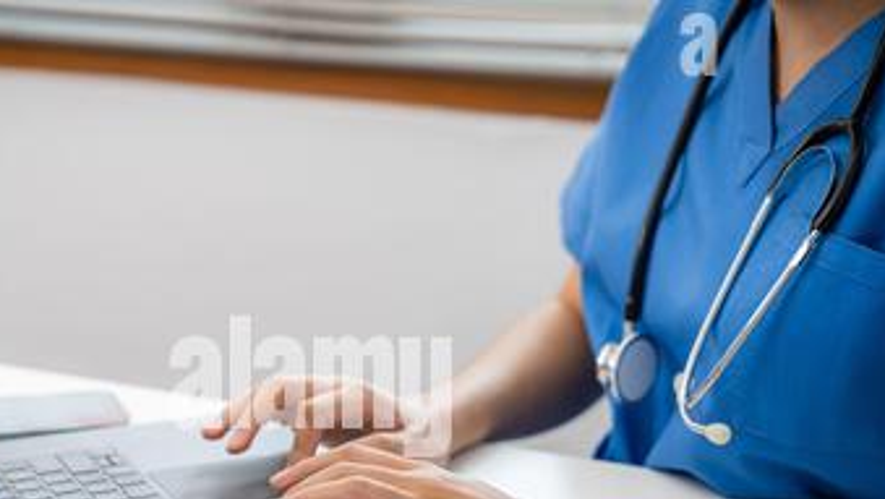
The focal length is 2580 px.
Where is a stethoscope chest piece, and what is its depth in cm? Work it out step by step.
Pixel: (627, 367)
Opposite edges: (617, 398), (638, 333)
Size in pixels = √((638 - 617)² + (398 - 333)²) = 68 px
Physical size ≈ 3.7 cm
Depth = focal length × physical size / size in pixels = 2580 × 3.7 / 68 = 140.4 cm
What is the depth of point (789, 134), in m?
1.309
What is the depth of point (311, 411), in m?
1.278
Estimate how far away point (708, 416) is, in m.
1.289
